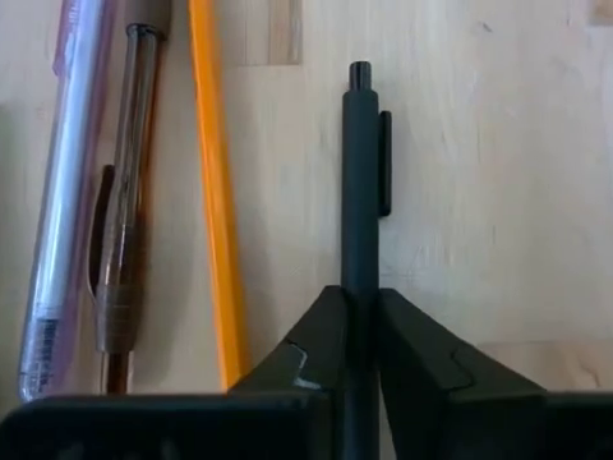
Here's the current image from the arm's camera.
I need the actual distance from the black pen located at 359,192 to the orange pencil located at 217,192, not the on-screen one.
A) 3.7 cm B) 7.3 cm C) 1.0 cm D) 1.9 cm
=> A
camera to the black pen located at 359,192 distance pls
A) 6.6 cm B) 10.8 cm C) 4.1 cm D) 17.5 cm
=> B
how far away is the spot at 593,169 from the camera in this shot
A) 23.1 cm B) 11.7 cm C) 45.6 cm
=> B
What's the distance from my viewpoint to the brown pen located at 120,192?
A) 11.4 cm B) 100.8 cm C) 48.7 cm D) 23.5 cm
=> A
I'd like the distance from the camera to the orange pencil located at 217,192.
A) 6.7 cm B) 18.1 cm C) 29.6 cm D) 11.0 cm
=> D
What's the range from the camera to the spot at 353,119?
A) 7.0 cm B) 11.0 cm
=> B
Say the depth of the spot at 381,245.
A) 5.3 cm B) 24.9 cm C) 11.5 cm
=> C
